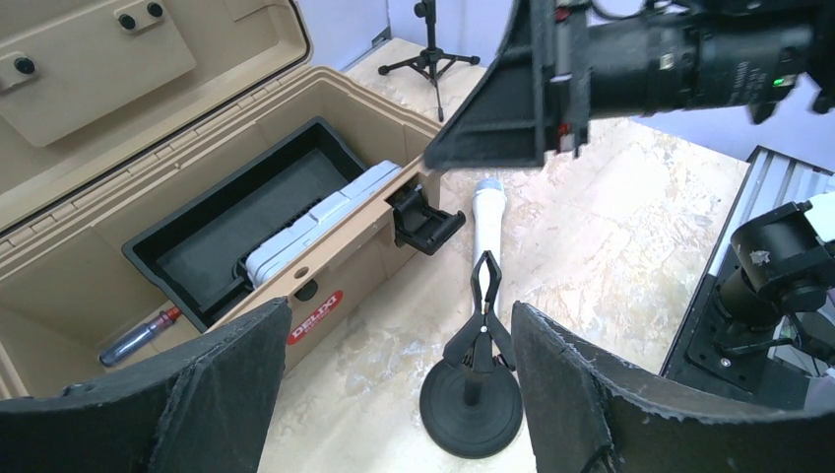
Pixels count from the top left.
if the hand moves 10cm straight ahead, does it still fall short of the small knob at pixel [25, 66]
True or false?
True.
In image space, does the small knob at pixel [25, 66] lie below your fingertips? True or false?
False.
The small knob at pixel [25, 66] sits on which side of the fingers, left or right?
left
